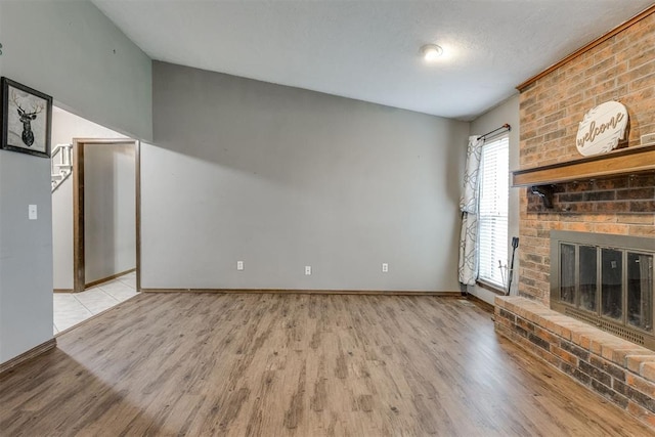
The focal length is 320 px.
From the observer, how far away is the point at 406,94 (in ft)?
12.4

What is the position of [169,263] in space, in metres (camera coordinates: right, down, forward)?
(-2.18, 0.62, 4.36)

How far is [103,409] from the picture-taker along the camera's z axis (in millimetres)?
1811

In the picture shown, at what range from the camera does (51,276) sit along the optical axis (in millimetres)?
2615

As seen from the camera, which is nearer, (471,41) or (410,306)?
(471,41)

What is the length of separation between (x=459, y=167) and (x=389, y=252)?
151cm

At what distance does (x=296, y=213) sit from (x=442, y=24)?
2.75 m

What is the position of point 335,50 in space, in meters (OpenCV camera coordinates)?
(0.07, -1.61, 3.03)

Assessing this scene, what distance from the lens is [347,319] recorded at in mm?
3342

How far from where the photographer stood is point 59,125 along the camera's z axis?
4.34 m

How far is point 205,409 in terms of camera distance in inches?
70.9

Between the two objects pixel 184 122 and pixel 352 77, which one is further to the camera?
pixel 184 122

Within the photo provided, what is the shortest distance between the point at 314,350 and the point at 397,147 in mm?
2904

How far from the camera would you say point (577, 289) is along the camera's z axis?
2.45 m

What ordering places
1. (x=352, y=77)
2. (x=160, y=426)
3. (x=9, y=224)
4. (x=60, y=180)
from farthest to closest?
(x=60, y=180) > (x=352, y=77) > (x=9, y=224) > (x=160, y=426)

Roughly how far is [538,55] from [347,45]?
5.23 feet

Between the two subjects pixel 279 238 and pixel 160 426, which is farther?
pixel 279 238

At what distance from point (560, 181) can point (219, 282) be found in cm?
399

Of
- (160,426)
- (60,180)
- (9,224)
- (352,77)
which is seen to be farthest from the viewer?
(60,180)

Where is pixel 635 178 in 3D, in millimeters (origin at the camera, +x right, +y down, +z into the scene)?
(1997, -259, 2049)

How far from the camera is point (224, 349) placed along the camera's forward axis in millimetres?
2594

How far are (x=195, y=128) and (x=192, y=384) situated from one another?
11.1 ft

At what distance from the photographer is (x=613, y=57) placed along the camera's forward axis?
2.19 meters
